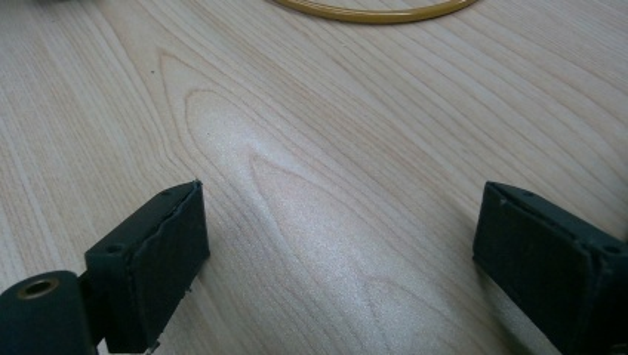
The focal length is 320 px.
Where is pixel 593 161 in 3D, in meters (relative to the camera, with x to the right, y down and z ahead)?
(0.101, -0.006, 0.116)

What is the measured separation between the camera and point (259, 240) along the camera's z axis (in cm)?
10.3

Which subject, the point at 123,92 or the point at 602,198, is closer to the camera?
the point at 602,198

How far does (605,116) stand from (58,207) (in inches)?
8.05

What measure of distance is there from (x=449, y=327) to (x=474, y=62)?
0.110 metres

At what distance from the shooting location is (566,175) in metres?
0.113

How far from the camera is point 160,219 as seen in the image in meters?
0.067

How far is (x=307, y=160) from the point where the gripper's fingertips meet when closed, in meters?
0.017

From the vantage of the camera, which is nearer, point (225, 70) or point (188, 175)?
point (188, 175)

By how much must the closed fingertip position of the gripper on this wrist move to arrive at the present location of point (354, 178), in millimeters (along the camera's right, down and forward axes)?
(6, -6, 1)

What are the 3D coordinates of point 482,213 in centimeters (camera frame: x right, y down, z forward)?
(4.4, 0.9, 8.3)

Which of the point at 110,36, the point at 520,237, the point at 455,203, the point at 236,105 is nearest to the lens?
the point at 520,237

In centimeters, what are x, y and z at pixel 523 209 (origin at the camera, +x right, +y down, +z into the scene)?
(4.6, 0.7, 7.1)

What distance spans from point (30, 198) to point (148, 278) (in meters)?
0.082

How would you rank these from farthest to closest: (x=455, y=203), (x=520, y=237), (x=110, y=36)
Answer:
(x=110, y=36) > (x=455, y=203) > (x=520, y=237)

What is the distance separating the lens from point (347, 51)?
14.4cm

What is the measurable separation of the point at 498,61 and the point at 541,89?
2.1 centimetres

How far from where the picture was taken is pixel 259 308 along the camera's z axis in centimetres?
9.3

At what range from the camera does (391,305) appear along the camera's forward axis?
0.306 ft

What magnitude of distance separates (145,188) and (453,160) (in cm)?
11.0

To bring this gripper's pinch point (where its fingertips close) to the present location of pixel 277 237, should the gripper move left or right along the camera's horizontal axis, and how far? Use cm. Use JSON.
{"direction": "left", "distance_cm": 2.0}

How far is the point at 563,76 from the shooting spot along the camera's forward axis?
0.447 feet

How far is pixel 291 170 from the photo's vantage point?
0.115m

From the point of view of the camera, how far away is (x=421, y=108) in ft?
0.421

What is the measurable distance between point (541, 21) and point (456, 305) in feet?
0.474

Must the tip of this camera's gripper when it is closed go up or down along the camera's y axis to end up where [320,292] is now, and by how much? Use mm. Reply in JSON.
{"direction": "down", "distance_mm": 27}

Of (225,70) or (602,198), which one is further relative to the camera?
(225,70)
